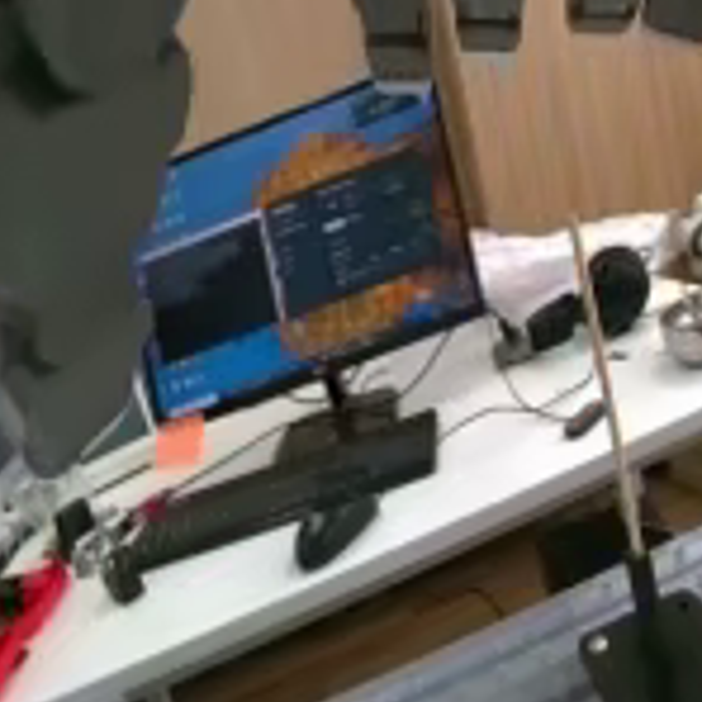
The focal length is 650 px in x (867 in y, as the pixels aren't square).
- farther object (point 514,675 | point 614,524): Point 614,524.
- camera-to-point 609,92 distance: 2.46 m.
- distant one of point 263,49, point 149,362: Point 263,49.
- depth to point 282,68: 2.63 m.
- camera-to-point 623,139 distance: 2.49 m.
